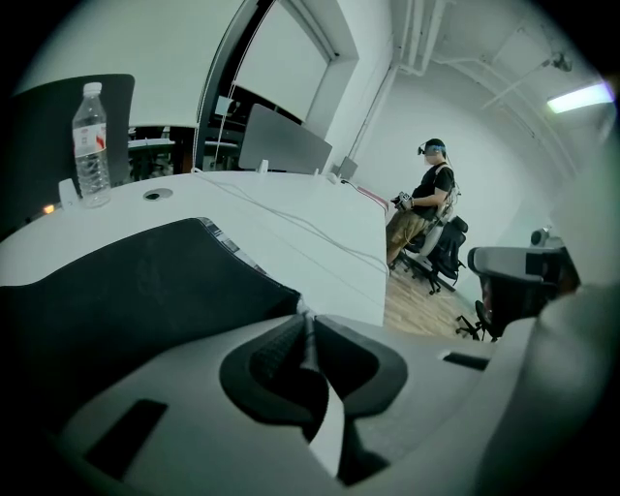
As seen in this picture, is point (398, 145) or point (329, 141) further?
point (398, 145)

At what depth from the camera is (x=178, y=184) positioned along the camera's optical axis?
0.913ft

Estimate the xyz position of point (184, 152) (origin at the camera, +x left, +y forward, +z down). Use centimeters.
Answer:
(58.1, 49.2, -43.9)

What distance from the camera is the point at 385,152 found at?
1930 mm

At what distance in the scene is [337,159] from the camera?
1.544 metres

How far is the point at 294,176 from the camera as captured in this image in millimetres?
726

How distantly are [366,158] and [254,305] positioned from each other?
2.608 metres

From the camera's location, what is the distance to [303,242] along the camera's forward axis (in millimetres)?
281

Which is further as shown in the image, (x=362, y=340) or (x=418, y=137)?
(x=418, y=137)

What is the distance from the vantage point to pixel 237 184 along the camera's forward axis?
0.393 m

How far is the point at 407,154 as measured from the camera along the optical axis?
1.826 metres

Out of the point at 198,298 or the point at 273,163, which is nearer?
the point at 198,298

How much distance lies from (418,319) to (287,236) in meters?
2.034

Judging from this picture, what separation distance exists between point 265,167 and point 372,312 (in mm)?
648

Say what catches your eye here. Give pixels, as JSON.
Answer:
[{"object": "mat", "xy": [127, 292]}]

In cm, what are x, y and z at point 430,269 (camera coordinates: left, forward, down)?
(-240.6, 238.3, 47.0)

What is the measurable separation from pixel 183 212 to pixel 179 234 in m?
0.070

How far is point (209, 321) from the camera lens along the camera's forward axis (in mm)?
126
